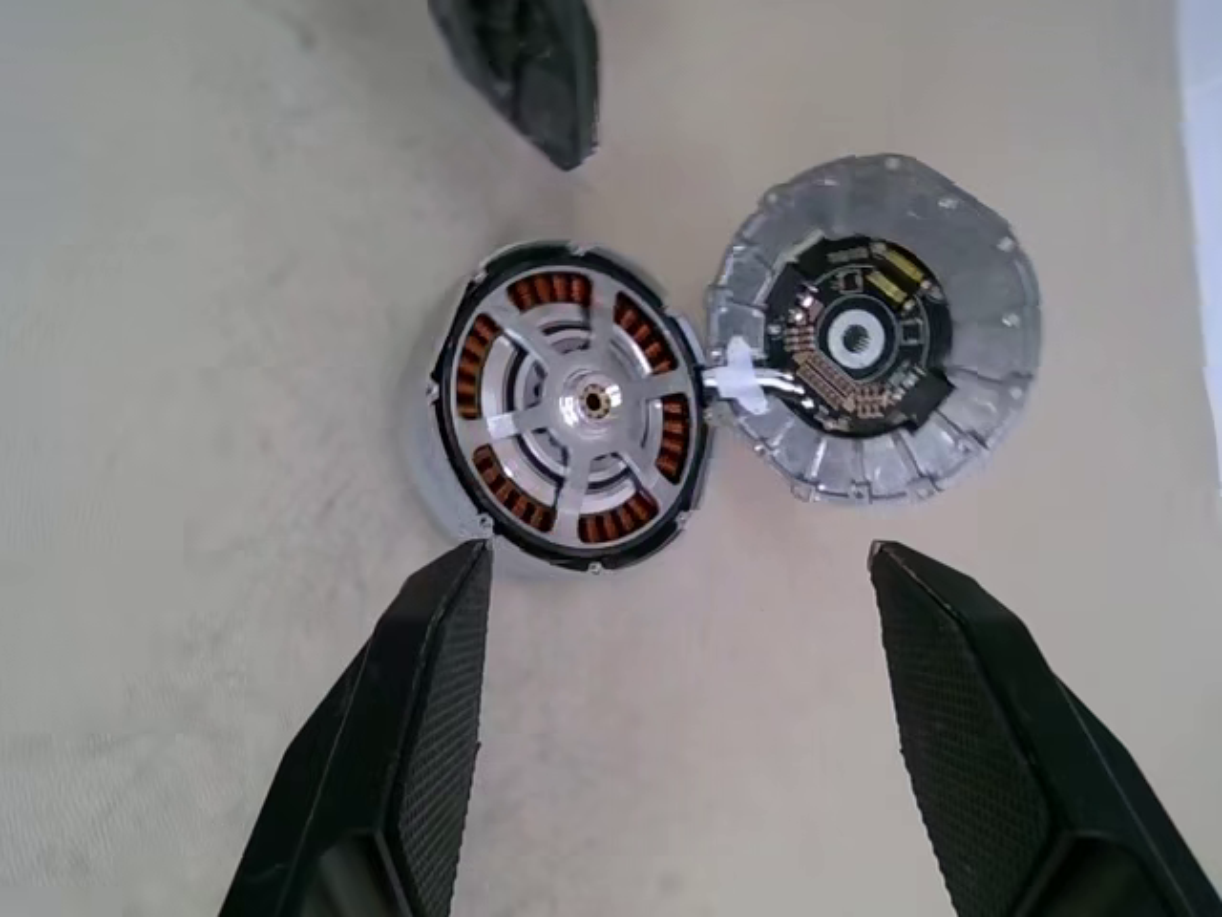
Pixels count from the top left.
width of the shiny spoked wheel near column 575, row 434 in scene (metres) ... 0.073
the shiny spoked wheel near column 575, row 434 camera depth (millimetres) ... 204
